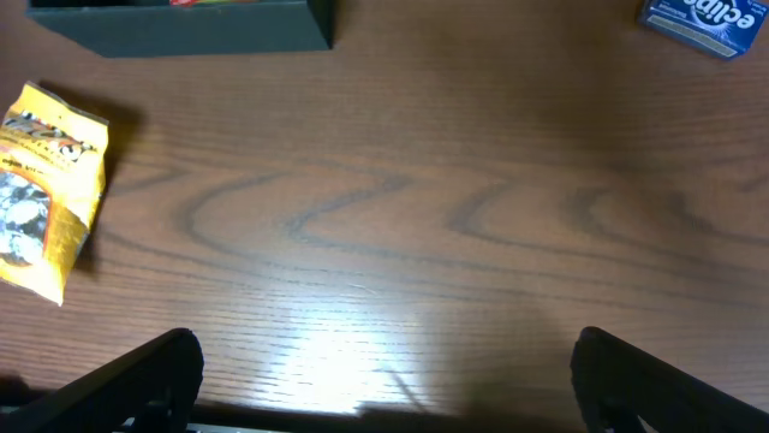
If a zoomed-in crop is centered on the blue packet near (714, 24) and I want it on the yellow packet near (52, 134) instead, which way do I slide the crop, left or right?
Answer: left
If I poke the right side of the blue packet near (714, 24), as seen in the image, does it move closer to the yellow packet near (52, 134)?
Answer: yes
